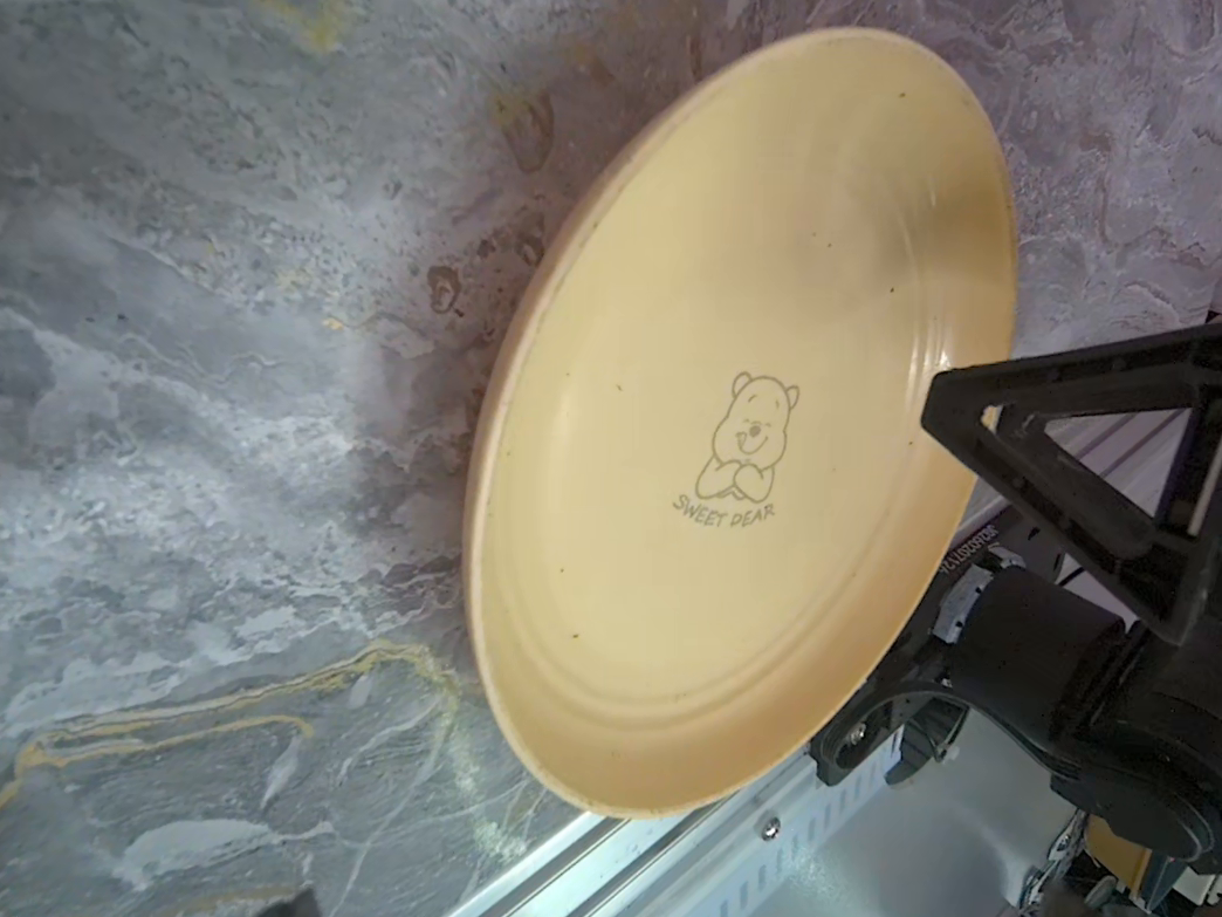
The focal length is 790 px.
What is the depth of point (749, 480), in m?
0.236
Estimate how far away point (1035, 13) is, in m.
0.254
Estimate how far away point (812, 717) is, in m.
0.271
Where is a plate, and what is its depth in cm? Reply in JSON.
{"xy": [711, 498], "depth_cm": 22.6}
